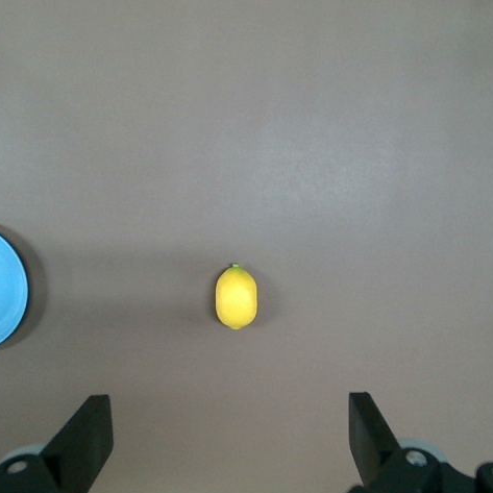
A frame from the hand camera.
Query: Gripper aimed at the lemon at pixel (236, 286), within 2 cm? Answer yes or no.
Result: no
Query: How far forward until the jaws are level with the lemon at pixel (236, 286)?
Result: 38.8 cm or so.
